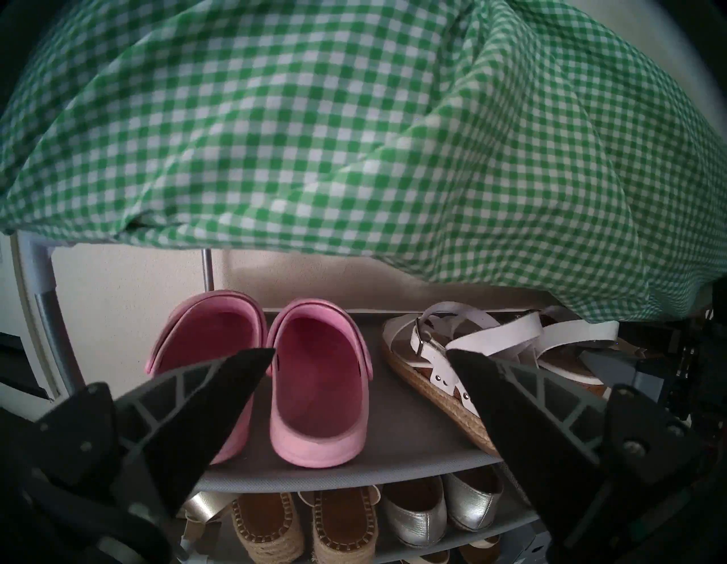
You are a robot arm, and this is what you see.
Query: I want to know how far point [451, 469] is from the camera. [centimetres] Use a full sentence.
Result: The distance from the camera to point [451, 469] is 20 centimetres.
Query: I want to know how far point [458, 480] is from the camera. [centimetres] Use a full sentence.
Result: The distance from the camera to point [458, 480] is 29 centimetres.
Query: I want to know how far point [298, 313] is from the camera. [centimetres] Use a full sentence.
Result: The distance from the camera to point [298, 313] is 29 centimetres.
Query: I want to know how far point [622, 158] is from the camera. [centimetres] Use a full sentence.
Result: The distance from the camera to point [622, 158] is 11 centimetres.
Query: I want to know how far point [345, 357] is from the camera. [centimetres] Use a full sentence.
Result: The distance from the camera to point [345, 357] is 28 centimetres.
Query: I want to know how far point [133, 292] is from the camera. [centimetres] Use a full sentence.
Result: The distance from the camera to point [133, 292] is 39 centimetres.
